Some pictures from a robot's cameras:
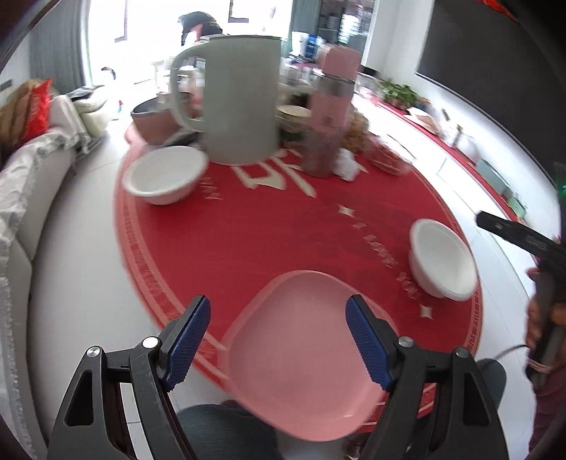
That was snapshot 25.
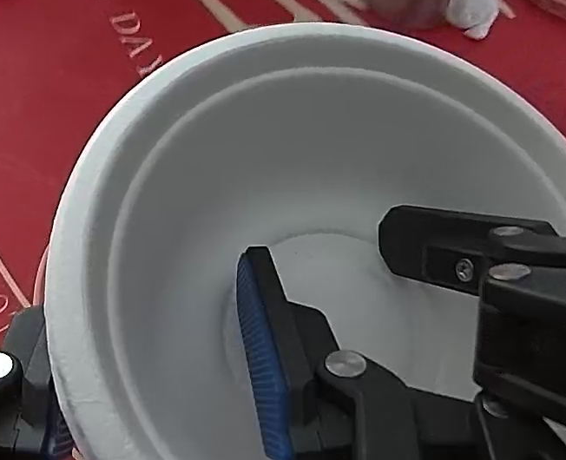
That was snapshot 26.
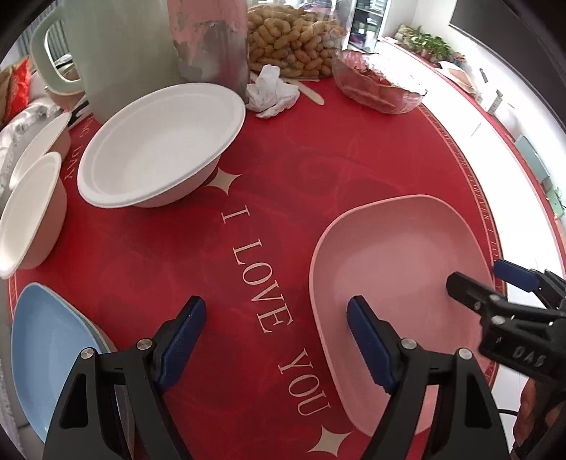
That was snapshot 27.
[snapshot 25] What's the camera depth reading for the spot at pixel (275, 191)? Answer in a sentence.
The camera depth at the spot at pixel (275, 191) is 333mm.
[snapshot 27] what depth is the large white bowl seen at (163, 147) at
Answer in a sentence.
The large white bowl seen at (163, 147) has a depth from the camera of 159mm.
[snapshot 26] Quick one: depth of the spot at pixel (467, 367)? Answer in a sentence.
The z-distance from the camera to the spot at pixel (467, 367) is 135mm.
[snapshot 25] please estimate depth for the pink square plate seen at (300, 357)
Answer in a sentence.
The range from the camera to the pink square plate seen at (300, 357) is 188mm.
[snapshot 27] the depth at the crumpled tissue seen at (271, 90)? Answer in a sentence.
From the lens, the crumpled tissue seen at (271, 90) is about 183mm away.
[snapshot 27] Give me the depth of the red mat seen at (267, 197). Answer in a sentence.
The picture puts the red mat seen at (267, 197) at a depth of 153mm.
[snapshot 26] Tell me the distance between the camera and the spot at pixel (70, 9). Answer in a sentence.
Relative to the camera, the spot at pixel (70, 9) sits at a depth of 298mm.
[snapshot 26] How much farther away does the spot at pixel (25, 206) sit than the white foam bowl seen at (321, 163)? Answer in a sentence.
Along the optical axis, the spot at pixel (25, 206) is offset behind the white foam bowl seen at (321, 163) by 78mm.
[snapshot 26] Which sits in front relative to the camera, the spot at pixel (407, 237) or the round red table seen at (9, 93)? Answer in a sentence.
Of the spot at pixel (407, 237) and the round red table seen at (9, 93), nearest the camera position is the spot at pixel (407, 237).
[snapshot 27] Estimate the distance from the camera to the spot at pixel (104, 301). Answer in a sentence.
The distance between the camera and the spot at pixel (104, 301) comes out to 109mm.
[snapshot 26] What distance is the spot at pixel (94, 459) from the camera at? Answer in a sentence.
In camera coordinates, the spot at pixel (94, 459) has a depth of 69mm.
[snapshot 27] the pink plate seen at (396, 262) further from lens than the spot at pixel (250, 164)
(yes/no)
no
